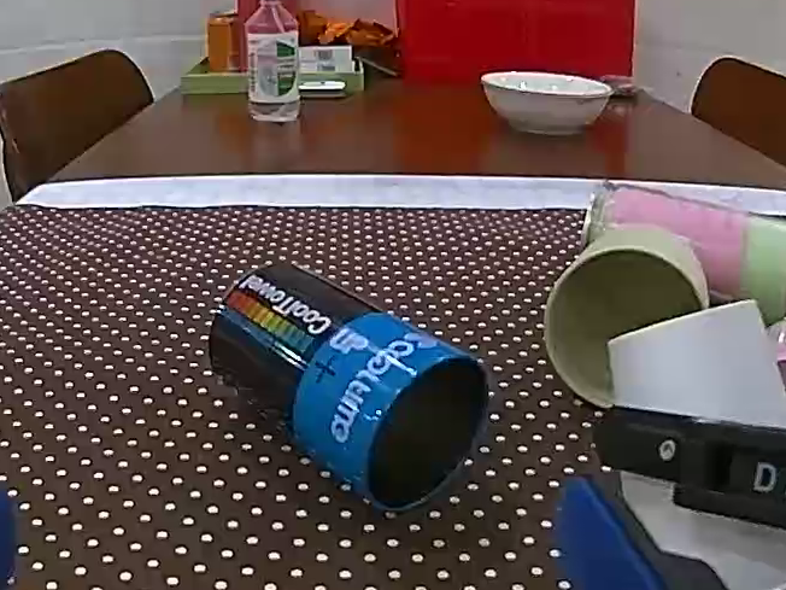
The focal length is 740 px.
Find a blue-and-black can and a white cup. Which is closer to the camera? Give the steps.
Blue-and-black can: at (381, 401), depth ≈ 25.0 cm
White cup: at (709, 362), depth ≈ 19.3 cm
Compare the depths: 19.3 < 25.0
Answer: white cup
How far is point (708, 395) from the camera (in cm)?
19.0
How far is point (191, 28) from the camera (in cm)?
138.5
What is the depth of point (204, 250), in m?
0.529
